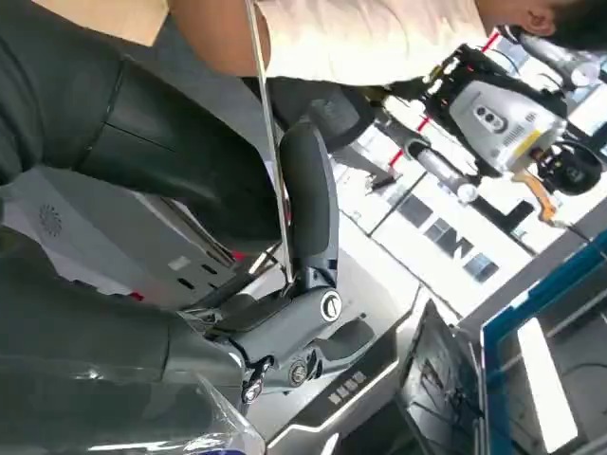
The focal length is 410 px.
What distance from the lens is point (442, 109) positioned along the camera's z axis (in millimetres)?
1735

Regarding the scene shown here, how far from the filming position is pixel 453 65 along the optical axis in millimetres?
1727

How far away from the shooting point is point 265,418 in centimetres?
655.4

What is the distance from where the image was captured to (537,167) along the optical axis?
1684mm

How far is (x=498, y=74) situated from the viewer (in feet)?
5.321

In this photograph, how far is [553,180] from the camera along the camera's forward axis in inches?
67.19

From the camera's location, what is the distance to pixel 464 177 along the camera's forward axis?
5.897 ft

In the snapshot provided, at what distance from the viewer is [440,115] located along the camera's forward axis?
1.758 m
